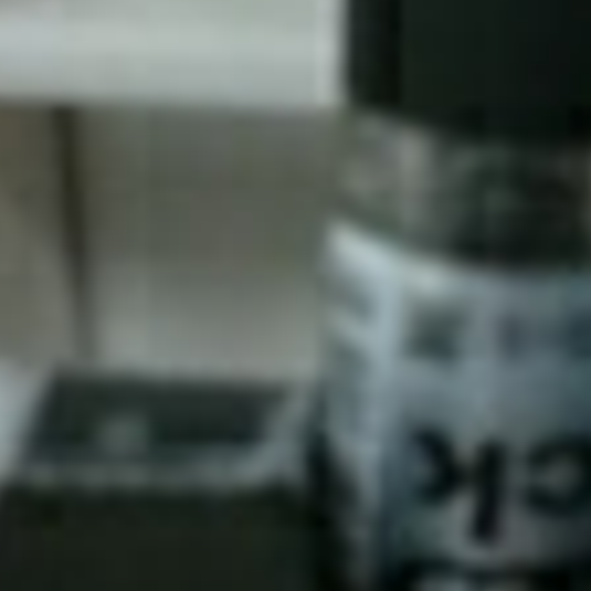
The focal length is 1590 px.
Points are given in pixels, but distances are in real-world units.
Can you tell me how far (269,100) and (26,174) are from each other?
0.023 meters

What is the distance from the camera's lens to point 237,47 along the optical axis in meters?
0.076

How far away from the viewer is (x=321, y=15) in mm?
79

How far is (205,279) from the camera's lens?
101 millimetres

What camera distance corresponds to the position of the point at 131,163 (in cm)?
9.9

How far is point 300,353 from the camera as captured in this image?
0.333 feet

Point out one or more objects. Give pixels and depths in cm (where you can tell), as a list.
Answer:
- box (153, 36): 7.7 cm
- pen (532, 131)

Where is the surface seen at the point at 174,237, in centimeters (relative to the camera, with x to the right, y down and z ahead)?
(-0.8, -0.4, 10.0)

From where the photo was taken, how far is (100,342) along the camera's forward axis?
0.105 metres

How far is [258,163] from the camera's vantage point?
0.318ft

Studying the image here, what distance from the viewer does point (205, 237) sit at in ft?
0.328

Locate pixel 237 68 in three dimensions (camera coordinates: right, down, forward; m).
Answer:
(-0.003, -0.011, 0.076)
